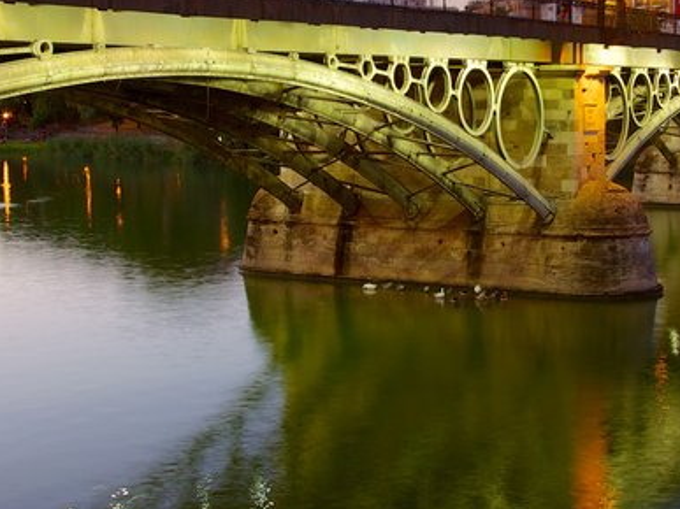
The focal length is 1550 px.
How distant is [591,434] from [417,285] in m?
12.7

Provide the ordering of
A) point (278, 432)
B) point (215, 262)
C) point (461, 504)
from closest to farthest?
point (461, 504)
point (278, 432)
point (215, 262)

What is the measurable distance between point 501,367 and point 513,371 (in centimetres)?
34

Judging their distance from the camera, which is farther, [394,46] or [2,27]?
[394,46]

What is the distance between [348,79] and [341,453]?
791 cm

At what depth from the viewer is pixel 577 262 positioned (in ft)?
107

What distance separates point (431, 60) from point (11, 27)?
10784mm

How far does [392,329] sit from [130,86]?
7.19 metres

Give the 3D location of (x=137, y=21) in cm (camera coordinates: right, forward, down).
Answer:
(-295, 2286, -341)

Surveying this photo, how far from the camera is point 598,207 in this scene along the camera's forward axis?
107 ft

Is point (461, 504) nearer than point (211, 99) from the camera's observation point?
Yes

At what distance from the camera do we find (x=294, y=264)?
3677 cm

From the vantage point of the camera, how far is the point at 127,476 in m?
19.8

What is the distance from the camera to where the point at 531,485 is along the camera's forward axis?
1935cm

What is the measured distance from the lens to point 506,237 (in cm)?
3358

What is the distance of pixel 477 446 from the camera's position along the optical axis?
2154cm

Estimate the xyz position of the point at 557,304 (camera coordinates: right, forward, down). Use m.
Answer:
(4.61, 32.55, 1.06)

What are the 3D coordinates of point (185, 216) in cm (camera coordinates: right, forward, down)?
(-583, 5914, -144)

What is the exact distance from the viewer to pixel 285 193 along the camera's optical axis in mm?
36206

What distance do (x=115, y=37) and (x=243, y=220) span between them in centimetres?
3468

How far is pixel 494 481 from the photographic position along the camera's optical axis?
64.1 ft

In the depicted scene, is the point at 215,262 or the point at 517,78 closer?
the point at 517,78

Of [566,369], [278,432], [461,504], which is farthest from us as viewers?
[566,369]
